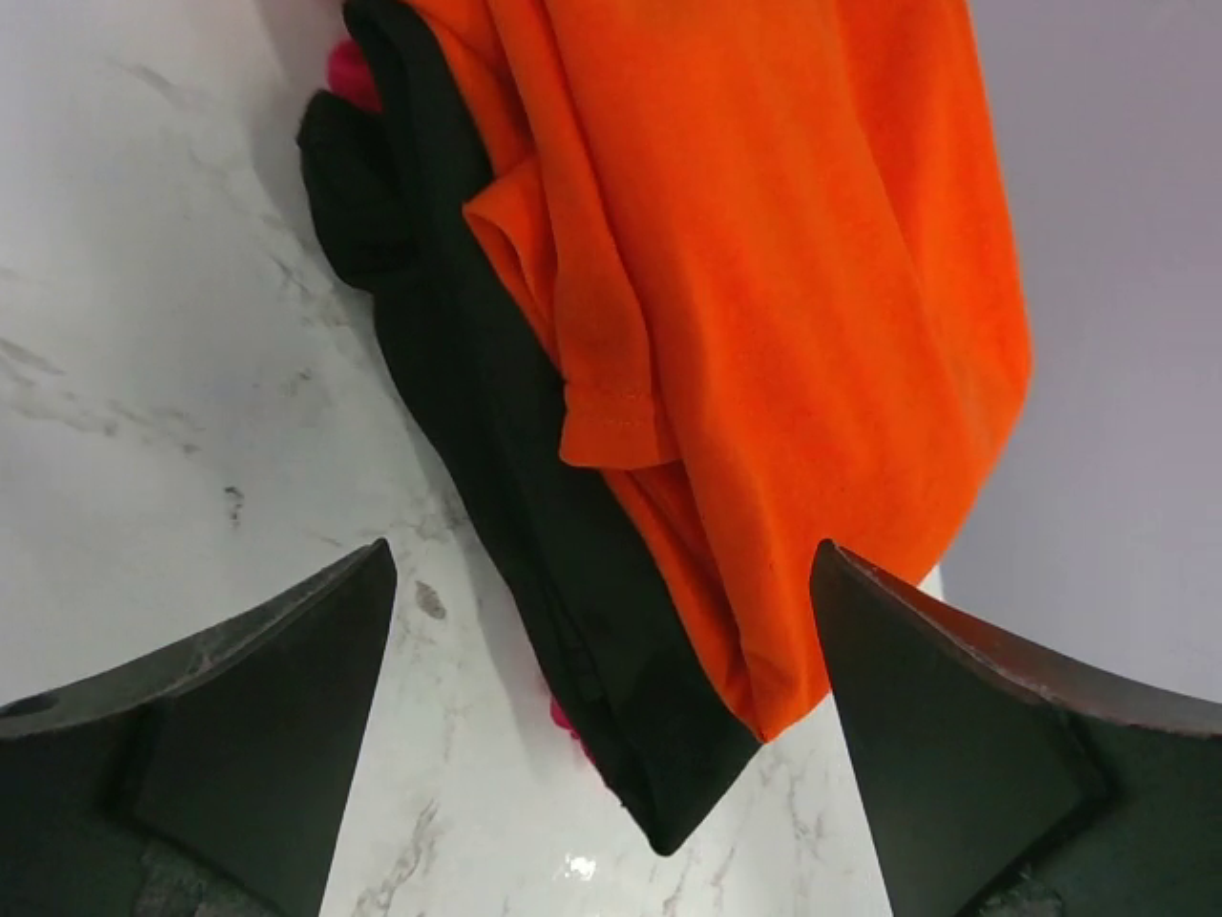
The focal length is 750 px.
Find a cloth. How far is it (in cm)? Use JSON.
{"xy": [392, 180], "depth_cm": 15.6}
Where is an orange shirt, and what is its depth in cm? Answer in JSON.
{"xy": [739, 218], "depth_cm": 16.1}
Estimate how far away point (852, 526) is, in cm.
19.1
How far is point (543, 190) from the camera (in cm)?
14.9
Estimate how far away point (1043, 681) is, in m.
0.081
